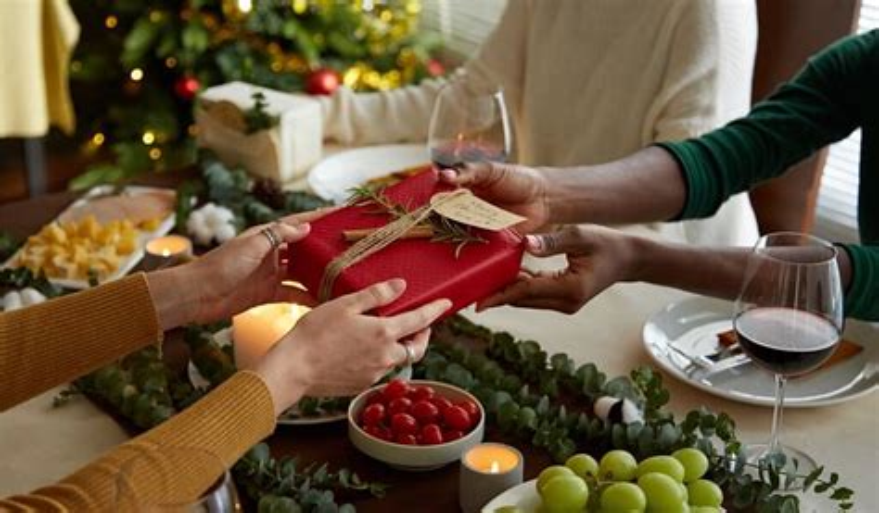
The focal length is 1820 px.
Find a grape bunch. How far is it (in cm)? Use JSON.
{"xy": [631, 484], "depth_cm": 154.8}
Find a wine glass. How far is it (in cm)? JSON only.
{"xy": [789, 321], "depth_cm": 168.4}
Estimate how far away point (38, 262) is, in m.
2.092
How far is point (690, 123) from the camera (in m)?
2.393
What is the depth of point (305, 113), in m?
2.486
